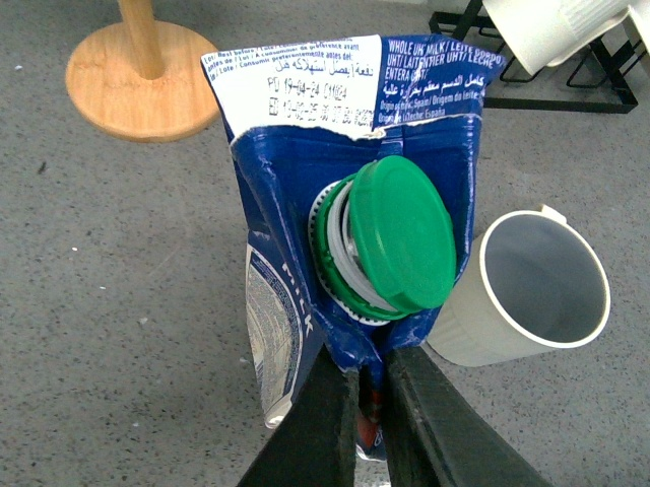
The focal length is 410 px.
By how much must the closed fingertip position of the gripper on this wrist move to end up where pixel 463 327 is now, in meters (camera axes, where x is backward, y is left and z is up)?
(-0.142, -0.073, -0.028)

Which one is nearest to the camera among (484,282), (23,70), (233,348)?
(484,282)

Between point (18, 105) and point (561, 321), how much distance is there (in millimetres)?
425

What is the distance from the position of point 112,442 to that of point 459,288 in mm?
220

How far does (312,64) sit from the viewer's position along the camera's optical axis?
85 mm

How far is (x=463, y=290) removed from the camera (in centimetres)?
23.2

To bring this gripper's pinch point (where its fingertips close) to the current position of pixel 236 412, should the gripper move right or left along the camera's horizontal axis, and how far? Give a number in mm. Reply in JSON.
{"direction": "left", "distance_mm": 66}

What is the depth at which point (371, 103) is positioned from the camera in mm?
89

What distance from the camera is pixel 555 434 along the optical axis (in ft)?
0.938

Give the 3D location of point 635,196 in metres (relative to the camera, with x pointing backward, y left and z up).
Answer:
(-0.412, -0.319, 0.055)

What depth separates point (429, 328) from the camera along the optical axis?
8.5 centimetres

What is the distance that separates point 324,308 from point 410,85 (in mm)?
53

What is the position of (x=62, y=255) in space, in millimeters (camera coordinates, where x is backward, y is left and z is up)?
(-272, 178, -3)

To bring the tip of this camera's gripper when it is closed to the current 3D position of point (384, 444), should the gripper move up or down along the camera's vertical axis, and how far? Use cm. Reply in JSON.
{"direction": "down", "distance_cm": 2.4}

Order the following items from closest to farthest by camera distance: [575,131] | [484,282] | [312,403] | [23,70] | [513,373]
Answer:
[312,403] < [484,282] < [513,373] < [23,70] < [575,131]

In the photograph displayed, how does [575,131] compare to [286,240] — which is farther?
[575,131]

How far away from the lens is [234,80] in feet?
0.267

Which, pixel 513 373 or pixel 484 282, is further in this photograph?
pixel 513 373

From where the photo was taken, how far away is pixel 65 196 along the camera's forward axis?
11.47 inches

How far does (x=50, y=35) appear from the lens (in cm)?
35.3

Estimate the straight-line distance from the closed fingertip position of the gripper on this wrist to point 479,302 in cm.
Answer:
13.8

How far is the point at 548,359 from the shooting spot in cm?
31.0

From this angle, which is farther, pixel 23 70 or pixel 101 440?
pixel 23 70

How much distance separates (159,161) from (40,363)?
16.4cm

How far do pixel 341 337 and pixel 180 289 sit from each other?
0.227 m

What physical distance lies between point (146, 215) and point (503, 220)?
24.3 centimetres

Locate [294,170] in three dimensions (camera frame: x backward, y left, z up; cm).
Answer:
(-8.3, 0.6, 1.6)
